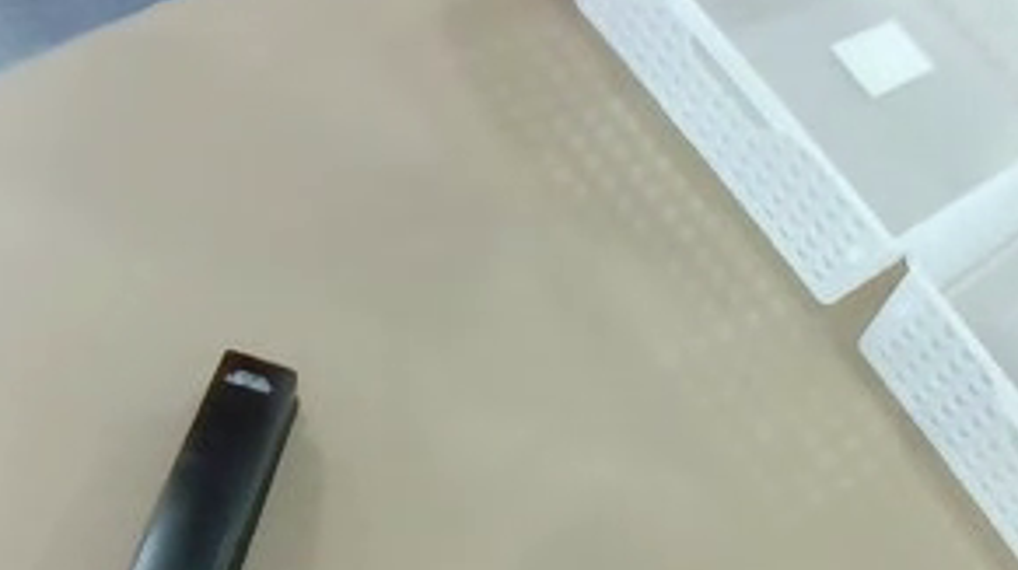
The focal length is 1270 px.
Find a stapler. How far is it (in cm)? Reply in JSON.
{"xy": [208, 519], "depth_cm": 40.2}
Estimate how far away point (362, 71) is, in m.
0.550
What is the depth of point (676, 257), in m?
0.550
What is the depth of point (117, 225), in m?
0.493
